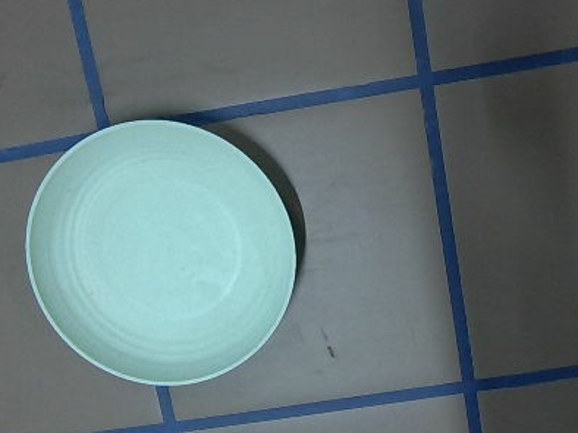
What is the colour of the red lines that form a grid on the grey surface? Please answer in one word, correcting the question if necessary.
Blue
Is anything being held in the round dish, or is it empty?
It is empty.
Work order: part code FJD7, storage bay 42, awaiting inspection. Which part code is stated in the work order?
The part code stated in the work order is FJD7.
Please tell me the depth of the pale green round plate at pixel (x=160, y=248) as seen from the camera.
21.1 inches
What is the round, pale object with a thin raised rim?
It is a plate or shallow dish.
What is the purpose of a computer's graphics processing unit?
A graphics processing unit performs many calculations in parallel, chiefly to render images and video.
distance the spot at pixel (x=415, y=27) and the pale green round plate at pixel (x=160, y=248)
10.0 inches
